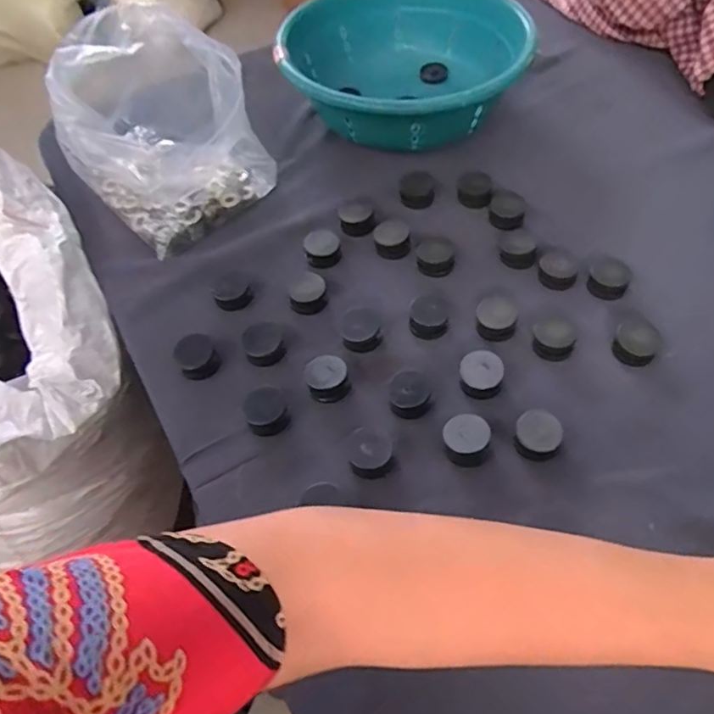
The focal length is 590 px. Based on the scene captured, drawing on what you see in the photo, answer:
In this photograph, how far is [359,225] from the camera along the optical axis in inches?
21.70

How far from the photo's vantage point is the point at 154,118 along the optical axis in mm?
723

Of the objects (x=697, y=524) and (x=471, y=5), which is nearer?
(x=697, y=524)

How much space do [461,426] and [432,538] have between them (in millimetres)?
150

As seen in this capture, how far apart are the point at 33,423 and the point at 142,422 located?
15.3 cm

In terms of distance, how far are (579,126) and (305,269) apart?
34.0 centimetres

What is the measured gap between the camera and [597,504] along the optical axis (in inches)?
15.46

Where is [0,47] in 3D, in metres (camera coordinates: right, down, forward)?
(-0.893, -0.777, 1.540)

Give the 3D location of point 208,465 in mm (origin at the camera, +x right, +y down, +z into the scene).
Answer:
(-109, 80, 435)

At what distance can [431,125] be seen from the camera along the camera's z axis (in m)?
0.601

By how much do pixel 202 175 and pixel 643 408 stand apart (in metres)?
0.434

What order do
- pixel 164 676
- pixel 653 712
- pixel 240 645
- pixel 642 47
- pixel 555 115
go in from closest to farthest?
1. pixel 164 676
2. pixel 240 645
3. pixel 653 712
4. pixel 555 115
5. pixel 642 47

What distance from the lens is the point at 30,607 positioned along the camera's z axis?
0.195 m

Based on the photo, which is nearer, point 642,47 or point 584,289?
point 584,289

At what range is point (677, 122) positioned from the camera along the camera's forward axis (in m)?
0.609

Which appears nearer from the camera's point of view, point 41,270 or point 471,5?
point 41,270

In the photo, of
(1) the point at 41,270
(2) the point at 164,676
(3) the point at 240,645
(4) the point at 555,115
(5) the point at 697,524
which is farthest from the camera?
(4) the point at 555,115

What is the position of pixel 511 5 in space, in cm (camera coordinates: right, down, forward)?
(16.6, -37.3, 62.6)

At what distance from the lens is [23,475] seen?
507 mm

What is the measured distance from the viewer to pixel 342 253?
1.793 feet

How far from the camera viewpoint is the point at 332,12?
695mm

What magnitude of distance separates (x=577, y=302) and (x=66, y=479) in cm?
51.6

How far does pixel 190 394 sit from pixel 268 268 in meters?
0.136
